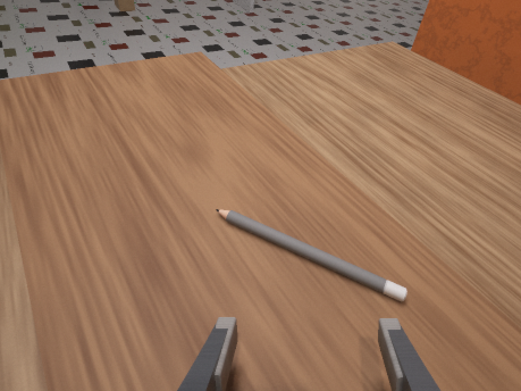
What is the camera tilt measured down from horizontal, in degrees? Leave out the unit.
46
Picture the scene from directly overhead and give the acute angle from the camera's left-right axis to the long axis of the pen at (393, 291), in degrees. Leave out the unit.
28
